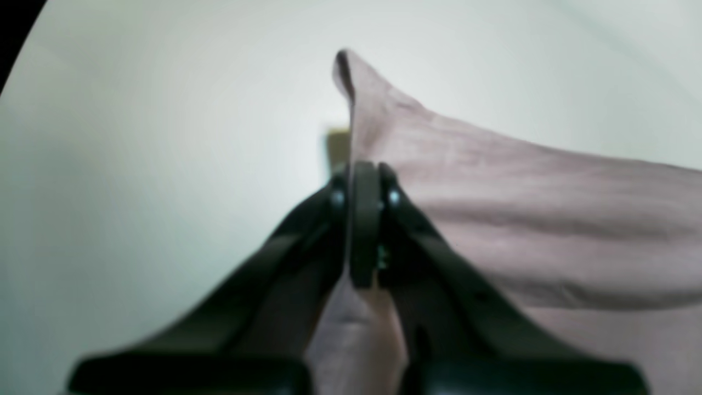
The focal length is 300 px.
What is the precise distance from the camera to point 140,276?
0.500 feet

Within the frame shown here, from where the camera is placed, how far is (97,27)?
19.0cm

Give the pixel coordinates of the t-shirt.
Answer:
(548, 208)

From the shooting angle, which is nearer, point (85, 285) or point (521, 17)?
point (85, 285)

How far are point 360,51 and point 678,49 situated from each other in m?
0.245

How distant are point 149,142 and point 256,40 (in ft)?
0.305

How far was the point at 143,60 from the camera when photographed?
0.609ft

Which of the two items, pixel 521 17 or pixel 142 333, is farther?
pixel 521 17

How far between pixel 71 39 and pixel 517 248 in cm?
30.2

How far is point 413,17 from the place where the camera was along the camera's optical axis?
0.691 ft

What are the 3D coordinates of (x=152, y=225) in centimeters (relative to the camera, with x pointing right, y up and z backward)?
(-11.0, -1.3, -16.0)

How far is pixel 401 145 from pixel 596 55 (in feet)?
0.559

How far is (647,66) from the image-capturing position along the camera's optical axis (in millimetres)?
215

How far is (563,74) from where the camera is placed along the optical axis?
206mm

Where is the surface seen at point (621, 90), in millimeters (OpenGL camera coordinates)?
(185, 77, -206)

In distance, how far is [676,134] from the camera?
200 mm

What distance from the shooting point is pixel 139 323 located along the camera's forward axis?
0.482ft
